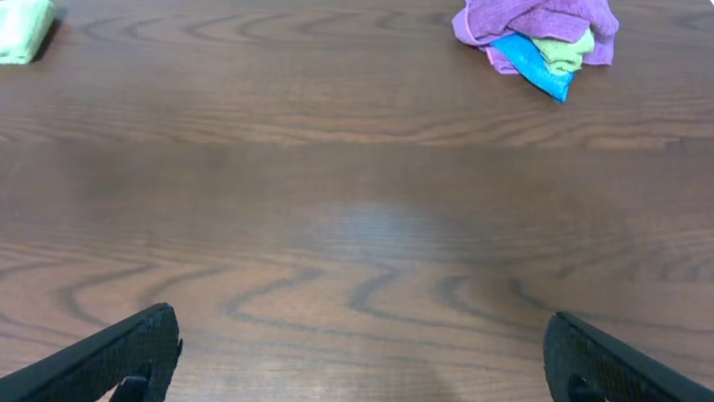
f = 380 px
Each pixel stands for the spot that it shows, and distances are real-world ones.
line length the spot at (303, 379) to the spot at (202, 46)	54 cm
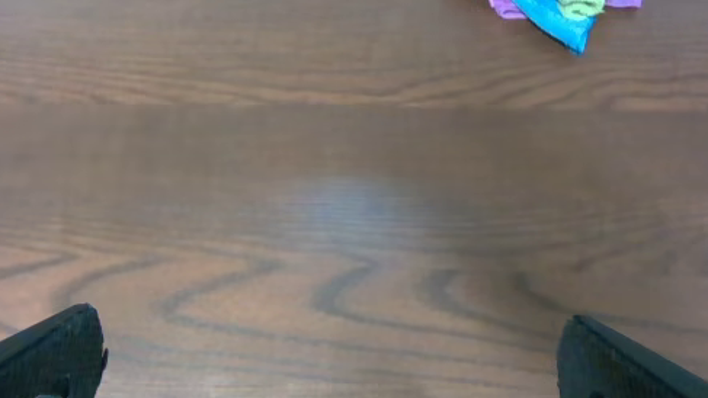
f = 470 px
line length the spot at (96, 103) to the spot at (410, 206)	37 cm
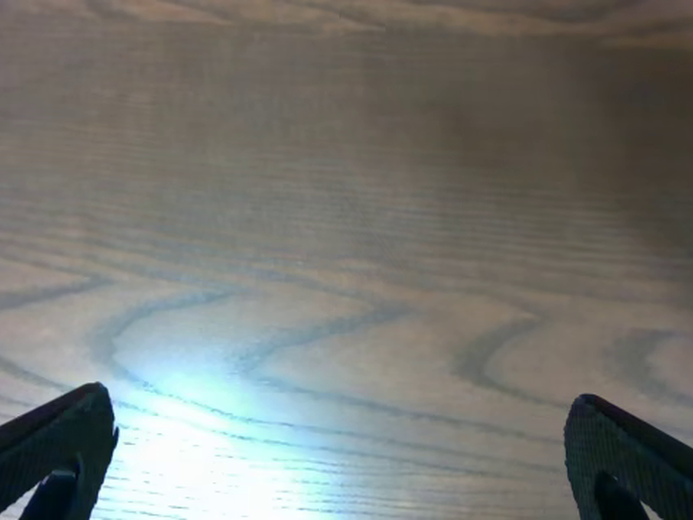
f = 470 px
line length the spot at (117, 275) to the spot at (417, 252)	20 cm
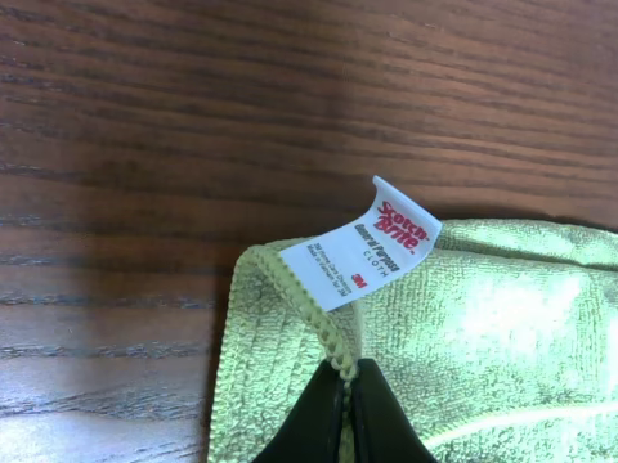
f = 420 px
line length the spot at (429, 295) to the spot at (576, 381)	9 cm
